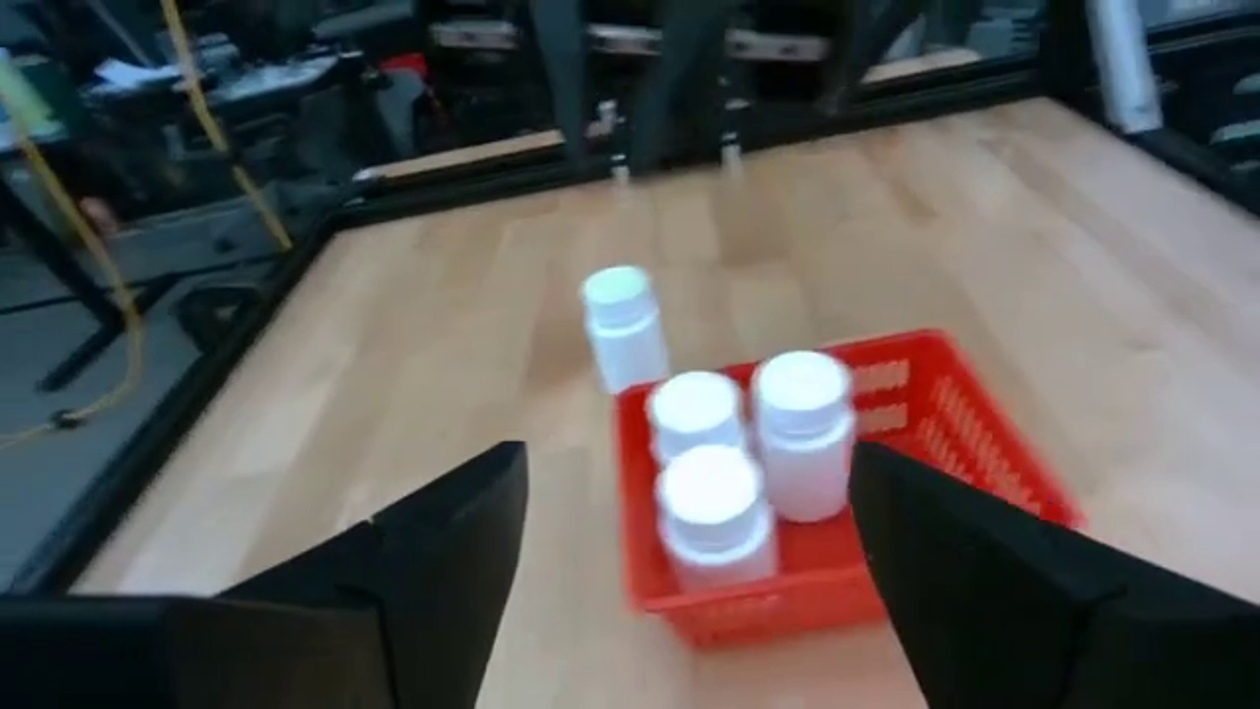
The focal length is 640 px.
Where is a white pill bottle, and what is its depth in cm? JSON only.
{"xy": [802, 383], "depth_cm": 25.0}
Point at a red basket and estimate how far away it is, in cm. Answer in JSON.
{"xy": [930, 412], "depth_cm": 28.7}
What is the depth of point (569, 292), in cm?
46.7
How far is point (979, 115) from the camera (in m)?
0.57
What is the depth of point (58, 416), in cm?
190.5
